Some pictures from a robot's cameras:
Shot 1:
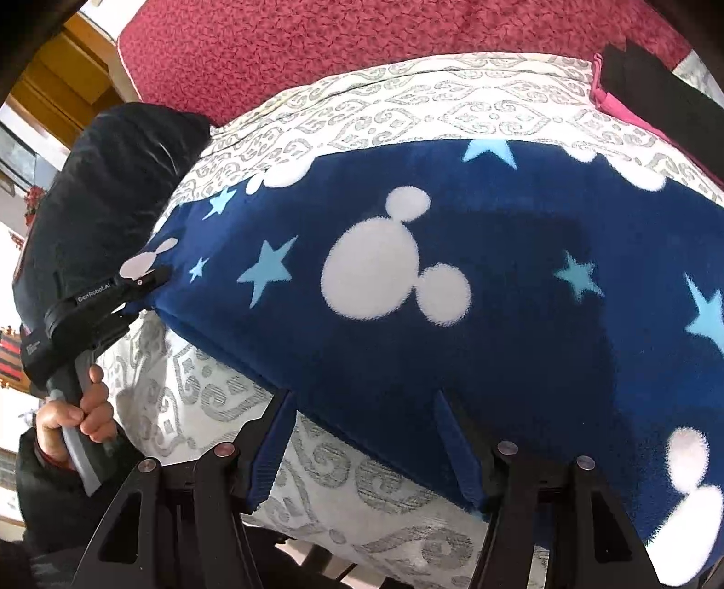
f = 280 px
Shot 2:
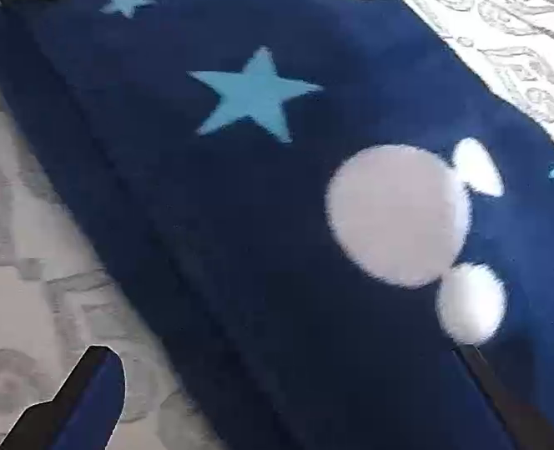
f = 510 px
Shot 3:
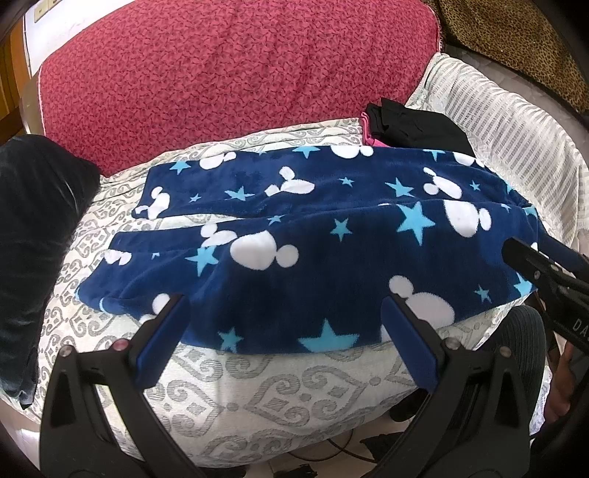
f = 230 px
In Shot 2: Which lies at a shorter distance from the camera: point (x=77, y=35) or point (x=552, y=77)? point (x=77, y=35)
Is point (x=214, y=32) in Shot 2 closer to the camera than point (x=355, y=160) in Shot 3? yes
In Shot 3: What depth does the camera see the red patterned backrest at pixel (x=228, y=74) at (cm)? 41.9 cm
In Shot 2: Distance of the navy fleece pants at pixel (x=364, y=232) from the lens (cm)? 19.7 cm
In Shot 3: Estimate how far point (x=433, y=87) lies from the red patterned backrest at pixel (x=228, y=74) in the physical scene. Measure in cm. 64.5 cm
